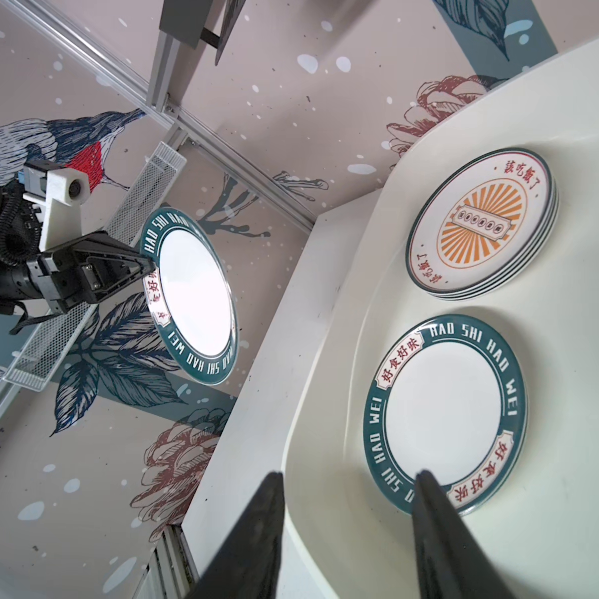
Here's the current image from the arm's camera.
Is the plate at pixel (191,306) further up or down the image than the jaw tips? up
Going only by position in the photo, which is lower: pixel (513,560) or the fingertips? pixel (513,560)
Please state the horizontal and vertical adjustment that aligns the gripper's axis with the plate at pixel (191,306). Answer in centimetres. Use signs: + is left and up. +17, -10
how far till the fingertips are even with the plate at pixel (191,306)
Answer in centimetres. 28
